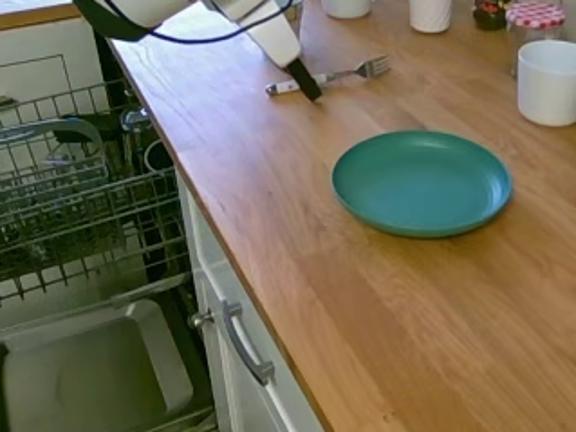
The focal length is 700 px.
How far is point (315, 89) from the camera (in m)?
0.941
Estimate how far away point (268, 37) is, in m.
0.821
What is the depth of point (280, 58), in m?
0.839
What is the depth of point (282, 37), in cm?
82.8
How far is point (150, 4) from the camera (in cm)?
72.8
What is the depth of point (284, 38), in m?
0.829
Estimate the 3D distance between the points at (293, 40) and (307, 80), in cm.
9.7
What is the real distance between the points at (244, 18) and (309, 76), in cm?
13.7
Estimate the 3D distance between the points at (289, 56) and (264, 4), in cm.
6.8
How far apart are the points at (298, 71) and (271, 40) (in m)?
0.090
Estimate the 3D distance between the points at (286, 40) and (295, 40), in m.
0.011
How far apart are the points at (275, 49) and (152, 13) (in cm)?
15.1
